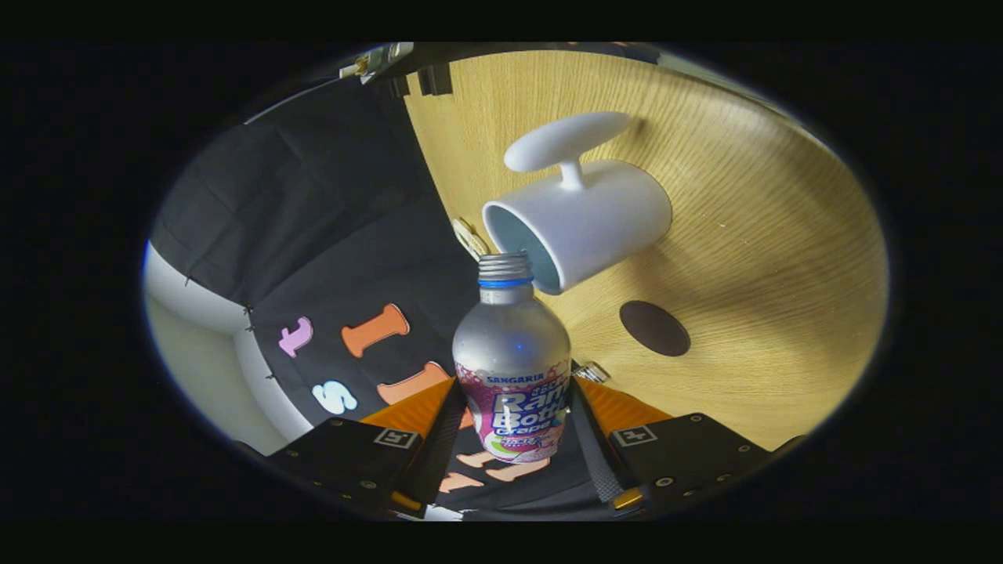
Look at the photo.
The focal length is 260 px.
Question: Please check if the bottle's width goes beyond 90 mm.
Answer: No

